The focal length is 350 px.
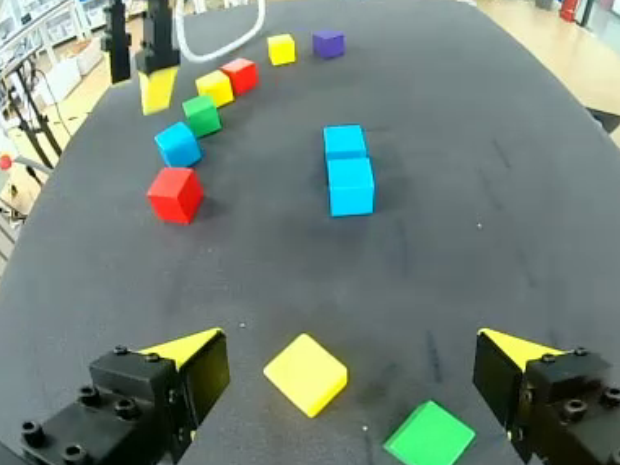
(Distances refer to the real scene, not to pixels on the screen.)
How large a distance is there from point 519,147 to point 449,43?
0.252m

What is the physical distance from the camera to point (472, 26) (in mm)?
468

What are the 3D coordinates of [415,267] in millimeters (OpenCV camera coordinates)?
(68, 23, 216)

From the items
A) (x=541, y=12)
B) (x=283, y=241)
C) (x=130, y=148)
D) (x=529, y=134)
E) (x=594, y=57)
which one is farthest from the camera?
(x=541, y=12)

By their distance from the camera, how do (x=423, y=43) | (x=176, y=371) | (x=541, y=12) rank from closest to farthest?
(x=176, y=371) → (x=423, y=43) → (x=541, y=12)

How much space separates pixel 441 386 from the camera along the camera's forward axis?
0.552 feet

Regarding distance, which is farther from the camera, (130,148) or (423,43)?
(423,43)

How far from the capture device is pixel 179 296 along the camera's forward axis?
22.2cm

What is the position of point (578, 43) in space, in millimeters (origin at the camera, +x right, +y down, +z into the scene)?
(2587, -1895, 2236)

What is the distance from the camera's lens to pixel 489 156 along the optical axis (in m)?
0.272

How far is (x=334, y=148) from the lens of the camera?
0.825ft

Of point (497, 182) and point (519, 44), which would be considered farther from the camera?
point (519, 44)

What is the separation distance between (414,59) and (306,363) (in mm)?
395

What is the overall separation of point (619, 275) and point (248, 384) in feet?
0.904

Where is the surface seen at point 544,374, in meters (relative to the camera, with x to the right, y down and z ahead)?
(0.050, 0.033, 0.058)

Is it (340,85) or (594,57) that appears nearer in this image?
(340,85)

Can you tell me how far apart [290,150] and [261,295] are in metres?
0.139

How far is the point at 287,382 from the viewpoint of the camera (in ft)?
0.501

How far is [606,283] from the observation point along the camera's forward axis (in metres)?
0.182

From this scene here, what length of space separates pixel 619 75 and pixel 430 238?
3.349 m

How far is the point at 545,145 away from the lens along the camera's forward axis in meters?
0.275

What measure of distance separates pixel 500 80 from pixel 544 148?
0.453 feet

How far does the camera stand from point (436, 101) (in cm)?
32.8
